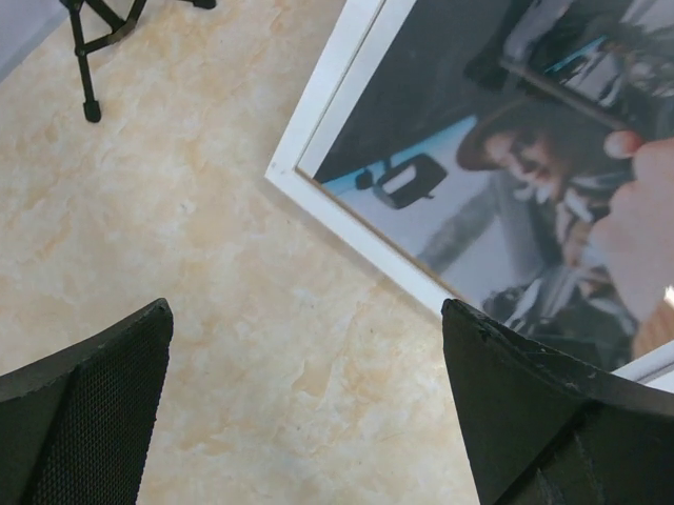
the spot at (258,457) depth (meters):
0.41
the spot at (390,181) depth value (meters):
0.35
straight-line distance the spot at (118,21) to the spot at (261,169) (meters):
0.21
deeper object, the spot at (476,339) vs the spot at (118,21):
spot at (118,21)
the spot at (261,169) z-depth (meters):
0.43
point-to-point distance the spot at (347,452)–the spot at (476,339) (meters):
0.32
farther object (the spot at (347,452) | the spot at (587,120)):
spot at (347,452)
true distance the spot at (258,457) to the spot at (587,120) (meters):
0.37
